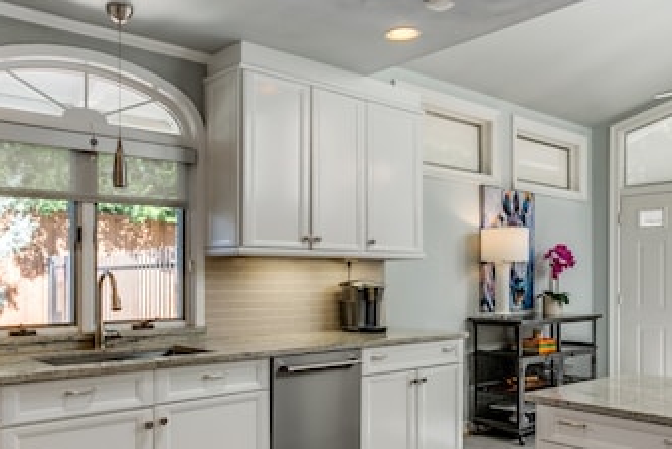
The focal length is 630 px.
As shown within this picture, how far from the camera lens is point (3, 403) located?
7.38 feet

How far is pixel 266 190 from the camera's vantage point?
3.48 metres

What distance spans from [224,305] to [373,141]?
4.56ft

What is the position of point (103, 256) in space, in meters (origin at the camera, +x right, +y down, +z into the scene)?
(-1.21, 0.17, 3.22)

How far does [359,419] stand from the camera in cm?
344

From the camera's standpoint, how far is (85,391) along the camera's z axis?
2.45m

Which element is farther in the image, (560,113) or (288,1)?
(560,113)

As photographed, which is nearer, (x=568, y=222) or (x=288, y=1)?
(x=288, y=1)

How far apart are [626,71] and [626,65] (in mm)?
107

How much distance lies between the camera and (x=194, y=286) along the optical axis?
3533 mm

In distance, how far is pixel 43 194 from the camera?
301cm

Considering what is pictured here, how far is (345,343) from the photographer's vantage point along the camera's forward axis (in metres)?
3.43

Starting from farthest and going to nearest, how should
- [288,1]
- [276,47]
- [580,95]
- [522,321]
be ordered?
1. [580,95]
2. [522,321]
3. [276,47]
4. [288,1]

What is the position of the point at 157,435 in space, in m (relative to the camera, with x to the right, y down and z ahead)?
(-0.77, 0.92, 2.64)

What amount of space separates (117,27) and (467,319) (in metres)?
3.34

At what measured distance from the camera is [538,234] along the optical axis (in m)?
5.88

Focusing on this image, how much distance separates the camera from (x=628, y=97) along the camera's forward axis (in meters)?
6.07

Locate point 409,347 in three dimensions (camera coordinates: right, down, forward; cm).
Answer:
(43, 74, 374)

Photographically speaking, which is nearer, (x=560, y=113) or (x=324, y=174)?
(x=324, y=174)

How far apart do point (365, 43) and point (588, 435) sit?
7.42ft

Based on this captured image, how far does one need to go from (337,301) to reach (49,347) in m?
1.89

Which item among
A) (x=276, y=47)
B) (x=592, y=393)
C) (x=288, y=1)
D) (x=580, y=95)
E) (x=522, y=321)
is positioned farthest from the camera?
(x=580, y=95)

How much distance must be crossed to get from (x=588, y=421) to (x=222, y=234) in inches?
80.2
